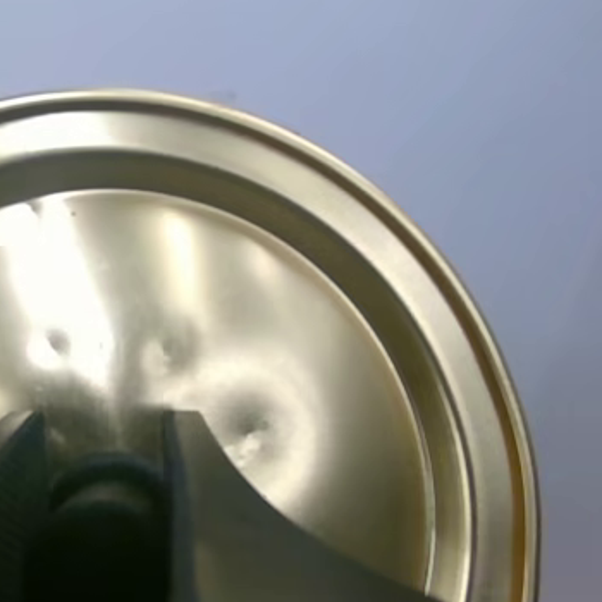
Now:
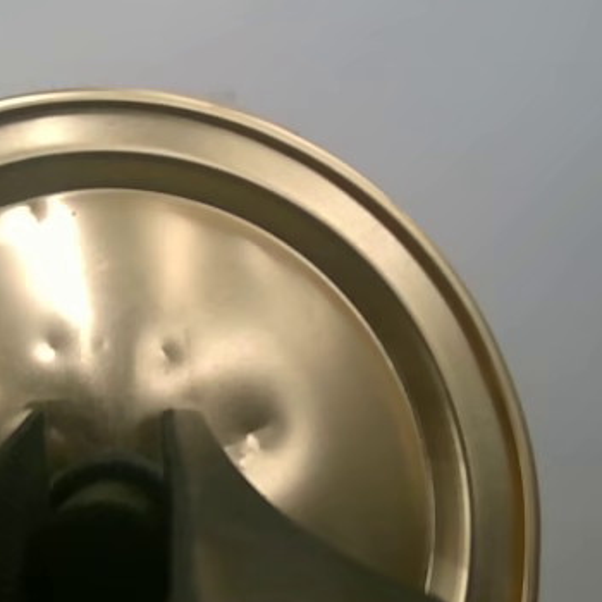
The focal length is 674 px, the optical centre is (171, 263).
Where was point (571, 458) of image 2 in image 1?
hidden
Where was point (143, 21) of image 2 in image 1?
out of view
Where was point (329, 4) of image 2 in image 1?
out of view
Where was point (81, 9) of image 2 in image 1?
out of view
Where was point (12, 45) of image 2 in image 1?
out of view
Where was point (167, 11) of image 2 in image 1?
out of view
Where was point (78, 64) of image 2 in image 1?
out of view
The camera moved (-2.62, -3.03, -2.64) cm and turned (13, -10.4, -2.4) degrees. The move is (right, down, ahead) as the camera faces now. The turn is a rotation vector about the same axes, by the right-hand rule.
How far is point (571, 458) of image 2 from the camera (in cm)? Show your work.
Same point in image 1: hidden, so can't triangulate
Depth by eye: about 31.0 cm
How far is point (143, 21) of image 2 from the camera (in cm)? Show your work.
Same point in image 1: out of view, so can't triangulate
Depth by eye: about 33.9 cm
